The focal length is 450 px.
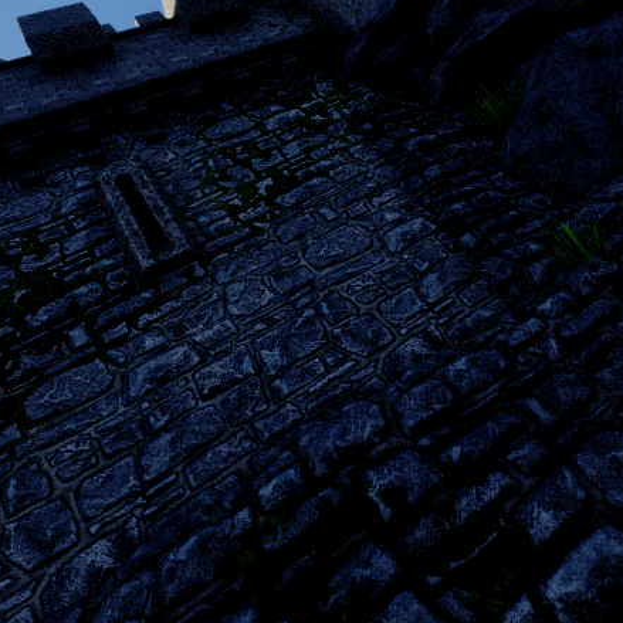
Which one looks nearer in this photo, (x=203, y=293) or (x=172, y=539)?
(x=172, y=539)

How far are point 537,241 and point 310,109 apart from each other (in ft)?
15.9

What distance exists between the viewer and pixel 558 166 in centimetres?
603

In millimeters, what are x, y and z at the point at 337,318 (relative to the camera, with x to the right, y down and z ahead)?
(320, 72, 5371)

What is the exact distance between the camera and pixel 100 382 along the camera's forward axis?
17.1ft

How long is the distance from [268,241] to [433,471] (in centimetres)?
371

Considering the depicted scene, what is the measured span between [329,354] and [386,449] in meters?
1.38

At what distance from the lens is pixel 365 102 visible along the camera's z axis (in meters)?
8.14

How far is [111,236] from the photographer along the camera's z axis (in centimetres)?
661

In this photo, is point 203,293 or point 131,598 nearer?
point 131,598

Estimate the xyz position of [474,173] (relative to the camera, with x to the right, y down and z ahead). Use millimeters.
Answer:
(2424, -2042, 6417)

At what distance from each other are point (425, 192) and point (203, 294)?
3398 mm

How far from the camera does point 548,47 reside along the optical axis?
6.70 metres

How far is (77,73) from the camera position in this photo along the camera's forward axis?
888cm

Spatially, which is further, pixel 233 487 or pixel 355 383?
pixel 355 383

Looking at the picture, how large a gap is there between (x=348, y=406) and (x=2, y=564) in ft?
10.6

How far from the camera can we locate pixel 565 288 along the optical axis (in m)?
4.93

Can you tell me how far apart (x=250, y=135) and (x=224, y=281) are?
3296 mm

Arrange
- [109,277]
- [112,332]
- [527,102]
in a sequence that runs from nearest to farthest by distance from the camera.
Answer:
1. [112,332]
2. [109,277]
3. [527,102]

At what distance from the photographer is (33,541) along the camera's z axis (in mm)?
4338

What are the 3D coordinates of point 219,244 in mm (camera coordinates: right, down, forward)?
(-1237, -928, 6300)

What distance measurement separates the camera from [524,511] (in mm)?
3457

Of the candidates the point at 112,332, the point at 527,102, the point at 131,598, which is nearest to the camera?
the point at 131,598
